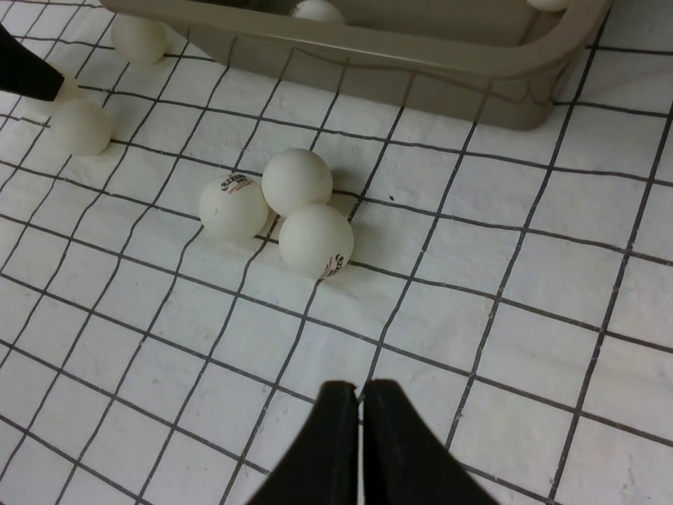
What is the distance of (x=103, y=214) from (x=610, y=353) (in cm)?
32.7

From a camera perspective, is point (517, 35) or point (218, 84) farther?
point (218, 84)

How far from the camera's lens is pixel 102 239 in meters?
0.425

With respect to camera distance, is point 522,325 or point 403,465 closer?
point 403,465

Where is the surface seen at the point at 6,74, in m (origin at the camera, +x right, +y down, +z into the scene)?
(-0.216, -0.117, 0.422)

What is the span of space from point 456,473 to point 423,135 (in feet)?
1.005

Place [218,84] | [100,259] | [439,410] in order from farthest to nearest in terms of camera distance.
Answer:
1. [218,84]
2. [100,259]
3. [439,410]

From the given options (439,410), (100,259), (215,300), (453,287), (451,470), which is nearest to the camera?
(451,470)

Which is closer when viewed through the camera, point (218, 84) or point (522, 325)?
point (522, 325)

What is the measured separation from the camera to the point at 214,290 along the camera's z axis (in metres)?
0.375

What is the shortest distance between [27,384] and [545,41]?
0.349 meters

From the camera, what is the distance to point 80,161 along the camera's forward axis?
468 mm

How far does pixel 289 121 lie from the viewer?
414 millimetres

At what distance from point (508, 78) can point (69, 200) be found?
32.5 centimetres

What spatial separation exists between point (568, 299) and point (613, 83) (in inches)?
5.01

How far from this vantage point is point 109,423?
36.2 centimetres

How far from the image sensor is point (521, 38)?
375 millimetres

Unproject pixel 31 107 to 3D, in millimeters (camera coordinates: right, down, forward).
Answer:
(-246, -117, 519)

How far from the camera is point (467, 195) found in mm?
344

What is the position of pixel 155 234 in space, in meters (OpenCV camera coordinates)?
(-0.117, -0.011, 0.411)

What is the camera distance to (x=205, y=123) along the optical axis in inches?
17.34

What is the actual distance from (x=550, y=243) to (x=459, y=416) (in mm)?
96

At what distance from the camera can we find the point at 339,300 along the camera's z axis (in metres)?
0.342
